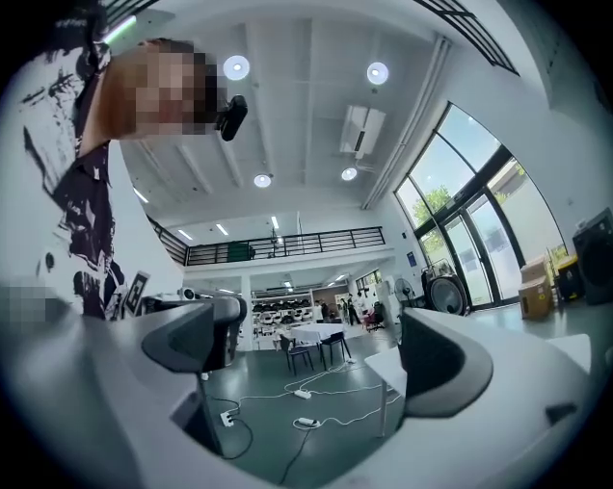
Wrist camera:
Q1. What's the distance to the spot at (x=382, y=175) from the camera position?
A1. The distance from the camera to the spot at (x=382, y=175) is 14.3 ft.

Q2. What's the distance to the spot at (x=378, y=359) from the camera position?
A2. The distance from the camera to the spot at (x=378, y=359) is 2.6 ft.

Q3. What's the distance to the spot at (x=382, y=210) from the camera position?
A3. The distance from the camera to the spot at (x=382, y=210) is 17.8 ft.

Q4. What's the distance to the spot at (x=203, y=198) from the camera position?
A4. The distance from the camera to the spot at (x=203, y=198) is 18.6 ft.

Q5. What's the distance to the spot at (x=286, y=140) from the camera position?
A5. The distance from the camera to the spot at (x=286, y=140) is 13.6 ft.

